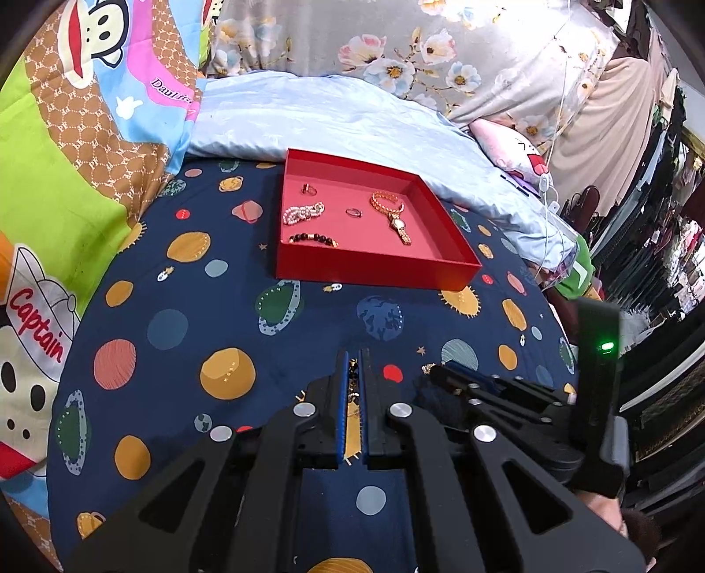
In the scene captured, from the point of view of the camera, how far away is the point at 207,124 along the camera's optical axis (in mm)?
400

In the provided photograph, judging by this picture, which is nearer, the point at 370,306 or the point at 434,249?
the point at 370,306

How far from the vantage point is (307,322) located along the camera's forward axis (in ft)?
0.821

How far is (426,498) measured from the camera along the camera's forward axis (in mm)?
44

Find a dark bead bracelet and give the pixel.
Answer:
[313,237]

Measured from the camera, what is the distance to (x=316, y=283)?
0.284 m

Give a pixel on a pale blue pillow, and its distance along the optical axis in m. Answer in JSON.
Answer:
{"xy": [335, 124], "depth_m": 0.580}

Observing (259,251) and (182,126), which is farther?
(182,126)

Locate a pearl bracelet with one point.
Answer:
[303,212]

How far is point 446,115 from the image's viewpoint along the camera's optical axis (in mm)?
1078

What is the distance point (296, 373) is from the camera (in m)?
0.215

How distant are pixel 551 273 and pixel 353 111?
0.819m

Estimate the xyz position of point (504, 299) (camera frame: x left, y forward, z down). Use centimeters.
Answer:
(-23.4, 37.3, 2.1)

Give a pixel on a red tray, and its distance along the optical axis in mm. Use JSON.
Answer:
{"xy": [375, 267], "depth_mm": 281}

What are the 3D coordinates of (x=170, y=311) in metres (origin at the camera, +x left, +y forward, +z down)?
(0.167, 0.208, 0.023)

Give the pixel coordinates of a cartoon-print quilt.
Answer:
[66,176]

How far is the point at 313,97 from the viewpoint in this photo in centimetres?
74.9

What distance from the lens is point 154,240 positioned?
0.832 ft

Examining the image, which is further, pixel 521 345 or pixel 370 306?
pixel 521 345

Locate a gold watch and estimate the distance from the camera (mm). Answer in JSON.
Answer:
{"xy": [395, 214], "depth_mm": 411}

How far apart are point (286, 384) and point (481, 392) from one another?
15.1 cm

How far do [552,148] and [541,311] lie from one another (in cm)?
122.1

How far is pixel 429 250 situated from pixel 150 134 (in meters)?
0.474
